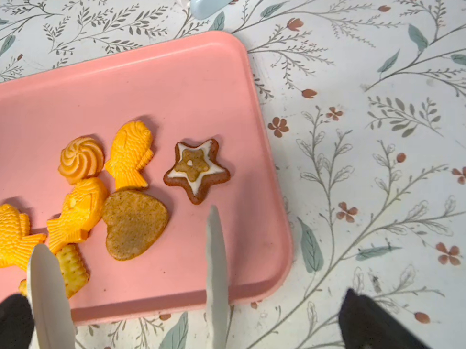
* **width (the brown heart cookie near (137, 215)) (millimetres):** 46
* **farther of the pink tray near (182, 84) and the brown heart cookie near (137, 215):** pink tray
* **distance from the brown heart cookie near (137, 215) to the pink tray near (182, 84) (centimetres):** 12.1
